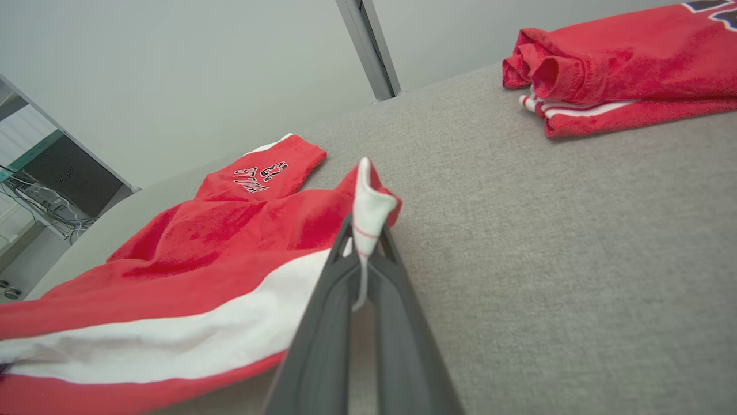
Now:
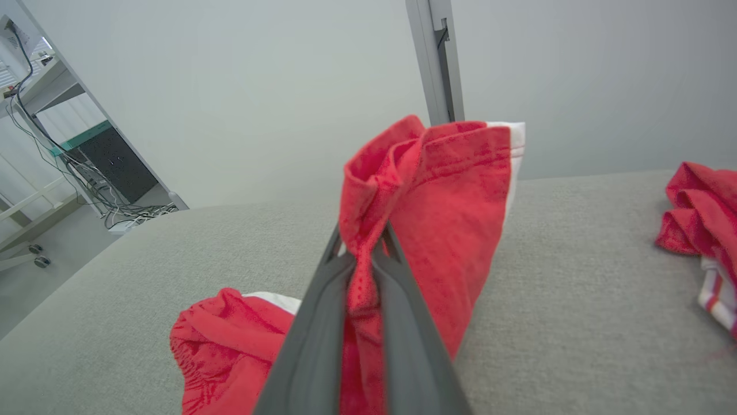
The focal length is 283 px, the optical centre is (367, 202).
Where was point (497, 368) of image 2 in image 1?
[398, 174]
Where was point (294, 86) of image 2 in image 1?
[233, 52]
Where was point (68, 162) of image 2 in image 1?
[15, 188]
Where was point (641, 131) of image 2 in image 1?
hidden
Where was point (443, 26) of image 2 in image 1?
out of view
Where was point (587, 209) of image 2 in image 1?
[467, 84]
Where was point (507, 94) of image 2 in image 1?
[421, 28]
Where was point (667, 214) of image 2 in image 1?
[504, 62]
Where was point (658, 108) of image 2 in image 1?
[542, 19]
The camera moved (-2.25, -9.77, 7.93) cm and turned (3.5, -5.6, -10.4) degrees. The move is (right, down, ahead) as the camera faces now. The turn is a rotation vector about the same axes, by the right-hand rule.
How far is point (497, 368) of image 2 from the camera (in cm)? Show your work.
Same point in image 1: (398, 174)
Lens distortion: small
Without the rotation = (398, 174) rotated by (-3.5, 5.6, 10.4) degrees = (429, 200)
Parallax in y = 200 - 368 = -168 px
Pixels from centre = 200 - 202 = -2 px
Depth = (focal length * move down - pixels from centre * move ahead) / parallax = (283 * (-9.77) - (-2) * 7.93) / (-168) = (-2764.91 - (-15.86)) / (-168) = -2749.05 / (-168) = 16.4 cm
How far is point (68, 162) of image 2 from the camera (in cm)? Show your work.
Same point in image 1: (15, 188)
Lens distortion: too large to triangulate
Estimated depth: about 157.7 cm
